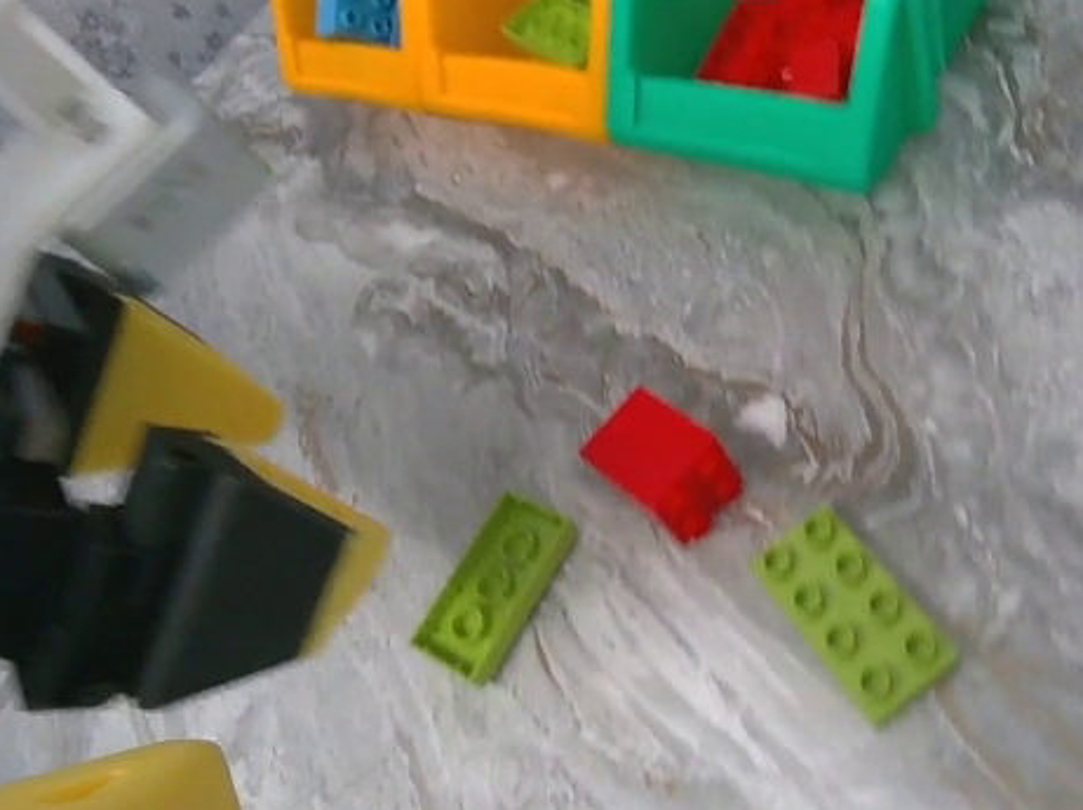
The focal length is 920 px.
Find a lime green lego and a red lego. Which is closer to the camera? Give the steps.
Lime green lego: pixel (872, 637), depth ≈ 26.7 cm
Red lego: pixel (649, 449), depth ≈ 30.0 cm
Comparison: 26.7 < 30.0
Closer: lime green lego
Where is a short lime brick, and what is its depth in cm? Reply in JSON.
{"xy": [548, 29], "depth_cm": 43.6}
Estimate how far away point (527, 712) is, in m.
0.303
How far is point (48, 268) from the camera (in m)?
0.243
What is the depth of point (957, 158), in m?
0.357
